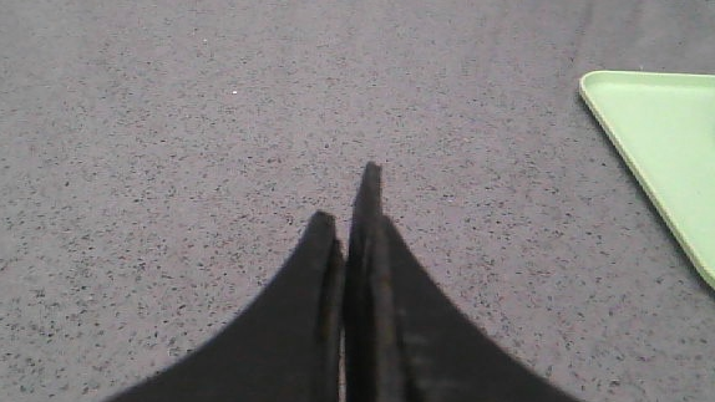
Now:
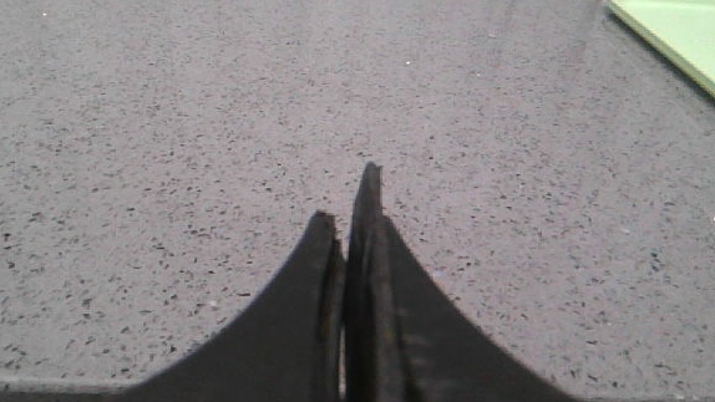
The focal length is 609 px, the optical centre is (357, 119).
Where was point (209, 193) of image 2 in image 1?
hidden
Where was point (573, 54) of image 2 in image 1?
[542, 164]
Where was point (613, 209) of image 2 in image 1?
hidden
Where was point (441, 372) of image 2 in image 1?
on the gripper
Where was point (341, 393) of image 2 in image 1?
moved
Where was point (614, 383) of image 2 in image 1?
out of view
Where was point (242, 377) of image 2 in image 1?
on the gripper
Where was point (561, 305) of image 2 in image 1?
out of view
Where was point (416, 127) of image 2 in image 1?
hidden
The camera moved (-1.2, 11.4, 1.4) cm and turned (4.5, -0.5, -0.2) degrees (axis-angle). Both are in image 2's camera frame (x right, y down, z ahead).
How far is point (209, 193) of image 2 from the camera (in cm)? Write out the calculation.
Match in image 1: hidden, so can't triangulate
Depth by eye ~ 25.6 cm
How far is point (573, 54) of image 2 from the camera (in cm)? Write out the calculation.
Match in image 1: (542, 164)
Lens distortion: small
With the camera's turn undone = (542, 164) rotated by (-4.5, 0.5, 0.2) degrees = (549, 213)
Disparity in y = 213 - 54 = 159 px
Pixels from centre = 213 - 119 = 94 px
Depth = (focal length * move down - pixels from centre * move ahead) / disparity = (609 * 11.4 - 94 * 1.4) / 159 = (6942.6 - 131.6) / 159 = 6811 / 159 = 42.8 cm
